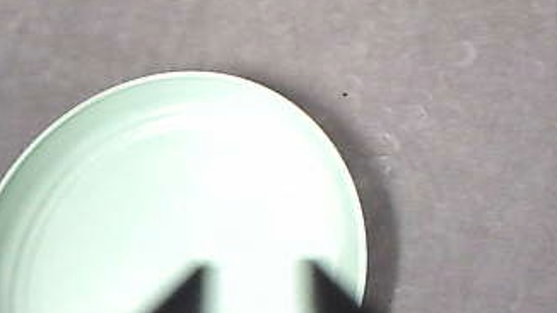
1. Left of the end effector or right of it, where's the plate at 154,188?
left
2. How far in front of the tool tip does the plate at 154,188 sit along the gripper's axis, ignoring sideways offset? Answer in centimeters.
25.8
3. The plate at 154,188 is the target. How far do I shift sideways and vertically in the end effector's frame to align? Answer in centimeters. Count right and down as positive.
-5.3, 11.9
